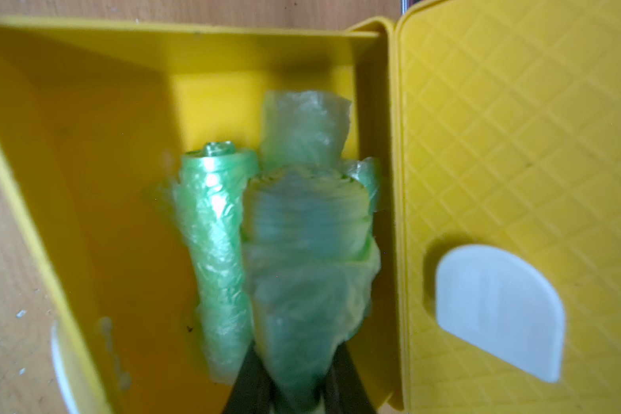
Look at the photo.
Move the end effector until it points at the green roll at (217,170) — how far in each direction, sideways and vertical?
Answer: Left by 0.029m; up by 0.044m.
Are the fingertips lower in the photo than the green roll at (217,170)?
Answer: Yes.
